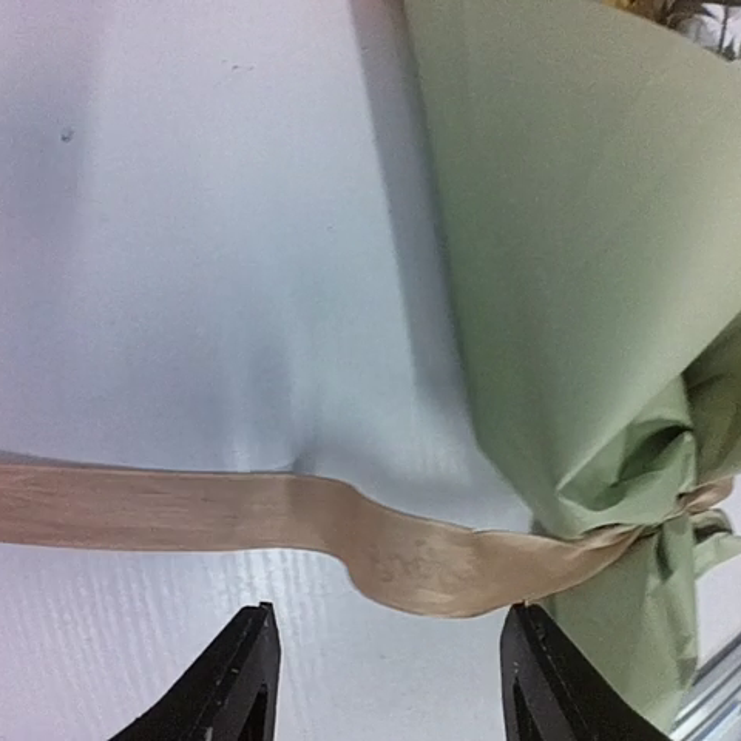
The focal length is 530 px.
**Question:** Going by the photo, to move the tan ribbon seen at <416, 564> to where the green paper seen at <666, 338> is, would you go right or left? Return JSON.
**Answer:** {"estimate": "right"}

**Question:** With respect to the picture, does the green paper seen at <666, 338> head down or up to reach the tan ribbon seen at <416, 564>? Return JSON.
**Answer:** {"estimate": "down"}

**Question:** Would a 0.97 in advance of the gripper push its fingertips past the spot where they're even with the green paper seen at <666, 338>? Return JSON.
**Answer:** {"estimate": false}

